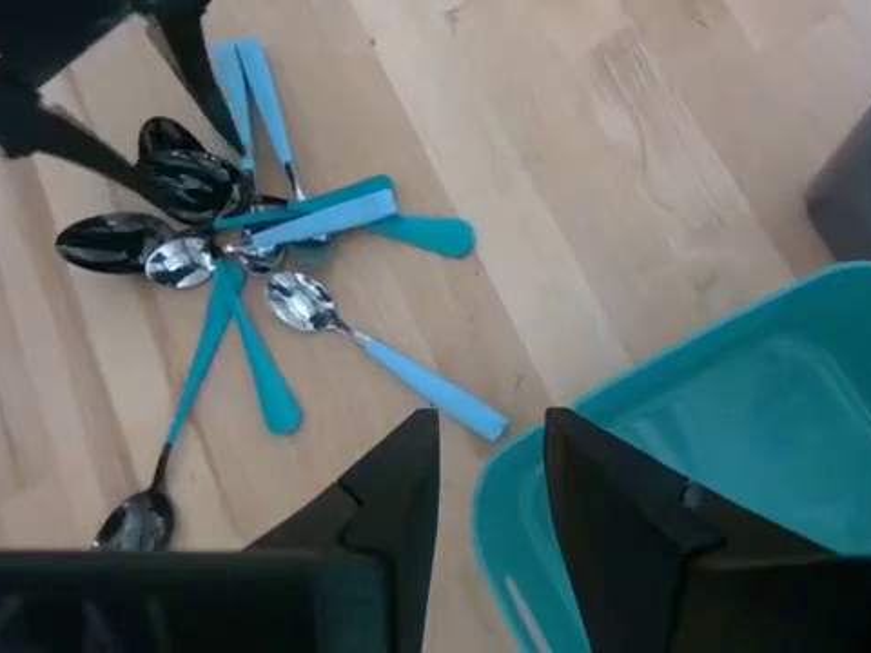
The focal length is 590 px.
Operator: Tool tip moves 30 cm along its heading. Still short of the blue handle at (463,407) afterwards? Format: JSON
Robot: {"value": false}
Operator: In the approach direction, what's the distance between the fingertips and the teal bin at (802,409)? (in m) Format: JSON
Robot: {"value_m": 0.161}
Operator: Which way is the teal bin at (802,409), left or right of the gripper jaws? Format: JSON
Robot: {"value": "right"}
